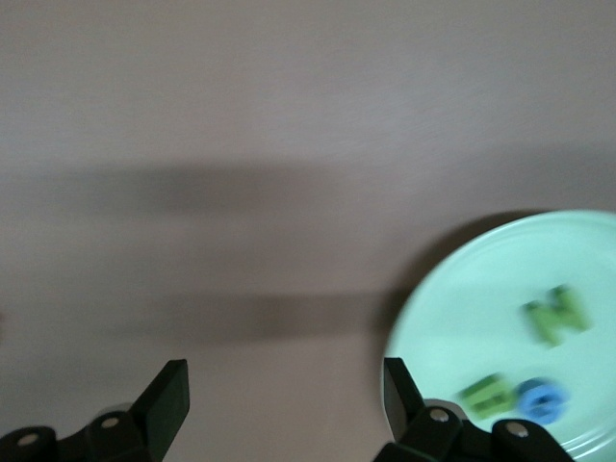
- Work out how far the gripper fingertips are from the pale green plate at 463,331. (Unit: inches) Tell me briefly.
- About 5.3 inches from the pale green plate at 463,331.
